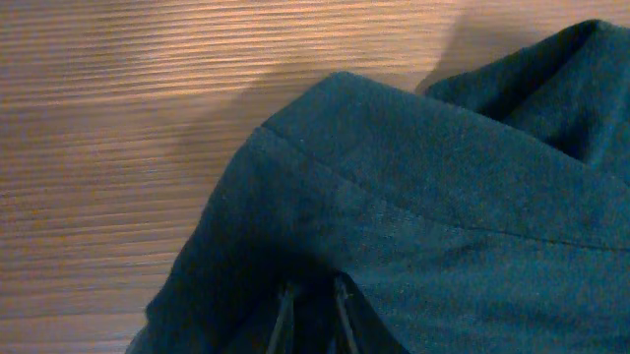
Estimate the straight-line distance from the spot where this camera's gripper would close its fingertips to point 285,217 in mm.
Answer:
23

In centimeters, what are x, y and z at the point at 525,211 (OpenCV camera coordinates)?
(6.8, 1.1, 10.2)

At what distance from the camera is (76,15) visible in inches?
4.46

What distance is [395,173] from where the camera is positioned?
0.335 ft

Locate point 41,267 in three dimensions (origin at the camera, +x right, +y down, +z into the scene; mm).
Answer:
(-89, 29, 103)

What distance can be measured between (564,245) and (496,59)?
65mm

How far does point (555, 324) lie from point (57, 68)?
18.8cm

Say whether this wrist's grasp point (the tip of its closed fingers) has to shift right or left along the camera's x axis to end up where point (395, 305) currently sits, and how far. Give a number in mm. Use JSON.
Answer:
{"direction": "right", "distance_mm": 26}

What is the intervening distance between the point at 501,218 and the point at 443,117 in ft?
0.12

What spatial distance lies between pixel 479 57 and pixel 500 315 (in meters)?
0.09

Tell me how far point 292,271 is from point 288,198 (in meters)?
0.02

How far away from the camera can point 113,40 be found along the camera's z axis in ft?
0.37

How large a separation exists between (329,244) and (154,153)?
0.07 metres

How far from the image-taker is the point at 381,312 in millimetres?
100

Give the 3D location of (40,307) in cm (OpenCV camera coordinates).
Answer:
(-8.8, 4.1, 10.1)

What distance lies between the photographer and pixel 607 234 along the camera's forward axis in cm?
10.2

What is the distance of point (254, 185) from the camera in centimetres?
10.1

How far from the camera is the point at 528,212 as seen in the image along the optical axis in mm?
102

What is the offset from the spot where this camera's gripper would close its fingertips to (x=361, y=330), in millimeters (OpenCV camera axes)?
(9, -5, -36)

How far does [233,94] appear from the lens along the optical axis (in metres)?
0.11

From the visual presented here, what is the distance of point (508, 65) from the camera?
4.15 inches
